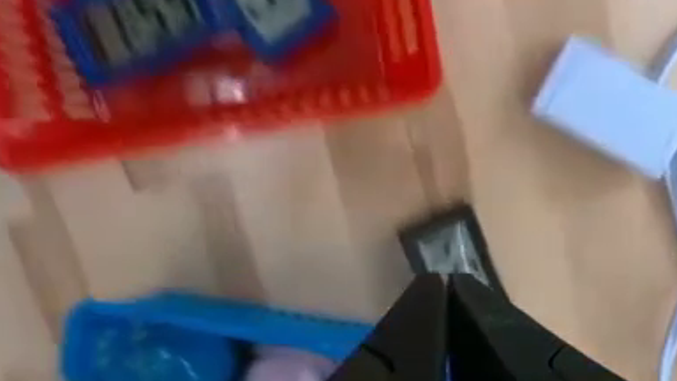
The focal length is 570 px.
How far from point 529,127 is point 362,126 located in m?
0.07

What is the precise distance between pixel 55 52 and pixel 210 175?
74mm

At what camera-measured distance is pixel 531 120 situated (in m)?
0.25

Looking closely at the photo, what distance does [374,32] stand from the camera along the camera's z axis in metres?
0.24

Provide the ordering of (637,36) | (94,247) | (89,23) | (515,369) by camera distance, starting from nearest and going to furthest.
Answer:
(515,369) → (89,23) → (637,36) → (94,247)

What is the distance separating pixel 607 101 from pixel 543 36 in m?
0.04

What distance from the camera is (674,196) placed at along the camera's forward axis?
235 mm

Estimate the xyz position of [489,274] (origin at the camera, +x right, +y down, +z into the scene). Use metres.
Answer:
(0.066, 0.037, 0.246)

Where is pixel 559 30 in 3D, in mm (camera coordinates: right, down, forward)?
(96, -69, 241)

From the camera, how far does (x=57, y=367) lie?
0.28 meters

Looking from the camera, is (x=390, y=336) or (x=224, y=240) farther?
(x=224, y=240)

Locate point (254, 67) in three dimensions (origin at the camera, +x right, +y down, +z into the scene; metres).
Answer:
(-0.033, -0.050, 0.241)

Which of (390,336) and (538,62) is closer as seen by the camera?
(390,336)

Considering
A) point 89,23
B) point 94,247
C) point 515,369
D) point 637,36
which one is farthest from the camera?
point 94,247

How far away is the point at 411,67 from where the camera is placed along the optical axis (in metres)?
0.21

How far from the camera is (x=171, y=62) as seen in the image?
0.21 metres

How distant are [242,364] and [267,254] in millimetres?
52

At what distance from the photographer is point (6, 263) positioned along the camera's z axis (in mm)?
269

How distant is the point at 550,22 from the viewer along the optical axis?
241 millimetres

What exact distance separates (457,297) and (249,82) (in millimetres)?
176

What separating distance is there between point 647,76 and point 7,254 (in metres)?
0.29

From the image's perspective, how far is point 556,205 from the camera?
0.25 meters
